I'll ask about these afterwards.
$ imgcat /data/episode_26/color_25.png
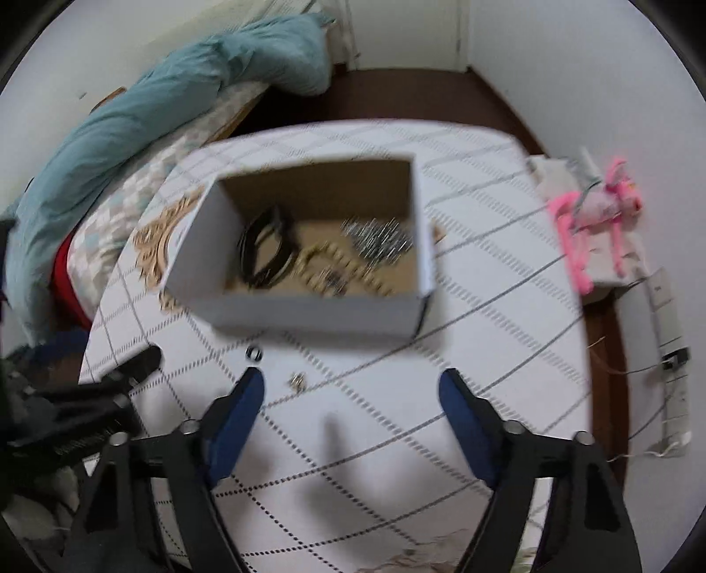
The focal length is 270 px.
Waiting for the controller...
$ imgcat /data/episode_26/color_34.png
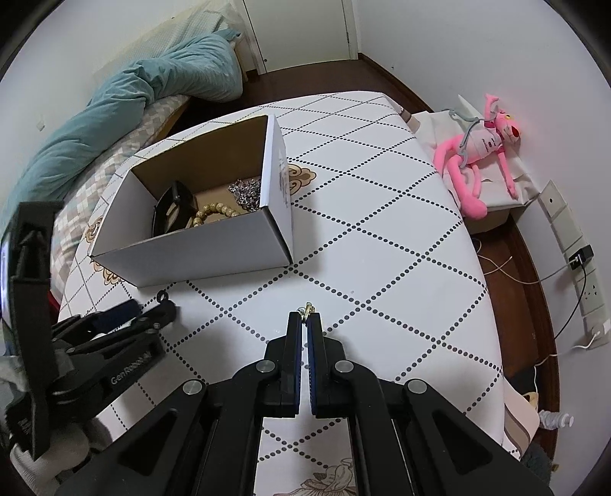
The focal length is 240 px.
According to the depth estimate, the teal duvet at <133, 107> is 422mm from the camera.
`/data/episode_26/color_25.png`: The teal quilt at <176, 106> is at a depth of 374mm.
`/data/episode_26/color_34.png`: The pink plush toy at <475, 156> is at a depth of 499mm.
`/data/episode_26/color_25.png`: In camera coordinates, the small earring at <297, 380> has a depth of 195mm.
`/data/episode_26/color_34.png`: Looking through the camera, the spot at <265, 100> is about 1298mm away.
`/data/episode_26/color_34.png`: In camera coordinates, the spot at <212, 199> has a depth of 243mm.
